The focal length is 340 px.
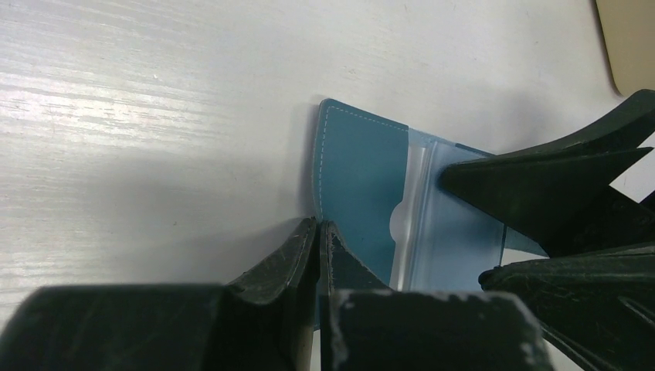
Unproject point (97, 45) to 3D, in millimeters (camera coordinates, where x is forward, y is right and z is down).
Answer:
(114, -81, -50)

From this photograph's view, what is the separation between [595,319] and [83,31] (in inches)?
7.53

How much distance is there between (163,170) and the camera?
127 millimetres

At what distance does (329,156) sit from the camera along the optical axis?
0.159m

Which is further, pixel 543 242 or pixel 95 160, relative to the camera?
pixel 543 242

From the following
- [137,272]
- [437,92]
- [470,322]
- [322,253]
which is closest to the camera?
[470,322]

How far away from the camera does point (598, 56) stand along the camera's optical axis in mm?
295

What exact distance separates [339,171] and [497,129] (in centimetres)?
13.2

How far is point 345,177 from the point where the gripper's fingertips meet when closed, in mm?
29

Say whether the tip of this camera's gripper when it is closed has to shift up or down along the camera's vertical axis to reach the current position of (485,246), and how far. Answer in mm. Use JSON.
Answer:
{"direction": "down", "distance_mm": 22}

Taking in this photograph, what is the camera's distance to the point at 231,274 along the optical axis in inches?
5.62

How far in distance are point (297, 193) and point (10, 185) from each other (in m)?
0.100

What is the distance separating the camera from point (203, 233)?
0.447 ft

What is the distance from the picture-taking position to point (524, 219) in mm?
198

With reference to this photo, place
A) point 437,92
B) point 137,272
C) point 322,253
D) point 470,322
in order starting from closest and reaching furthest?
point 470,322 → point 322,253 → point 137,272 → point 437,92

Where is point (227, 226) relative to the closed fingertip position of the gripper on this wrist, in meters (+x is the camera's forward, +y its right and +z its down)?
(-0.009, -0.039, -0.001)

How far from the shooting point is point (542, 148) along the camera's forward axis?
0.188m

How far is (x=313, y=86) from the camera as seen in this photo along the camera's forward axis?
0.514ft

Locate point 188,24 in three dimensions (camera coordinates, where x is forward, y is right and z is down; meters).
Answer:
(0.128, -0.055, -0.064)

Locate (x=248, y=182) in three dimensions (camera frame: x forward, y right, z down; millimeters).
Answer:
(144, -36, -3)

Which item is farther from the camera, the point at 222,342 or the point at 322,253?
the point at 322,253

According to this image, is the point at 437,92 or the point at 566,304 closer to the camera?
the point at 566,304

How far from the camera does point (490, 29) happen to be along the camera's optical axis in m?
0.219

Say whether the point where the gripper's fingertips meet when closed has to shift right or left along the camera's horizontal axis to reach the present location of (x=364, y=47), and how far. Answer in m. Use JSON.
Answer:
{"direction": "right", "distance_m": 0.021}

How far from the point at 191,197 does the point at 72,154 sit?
4.1cm

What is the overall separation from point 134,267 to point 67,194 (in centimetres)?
3.4

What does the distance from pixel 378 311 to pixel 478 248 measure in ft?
0.687
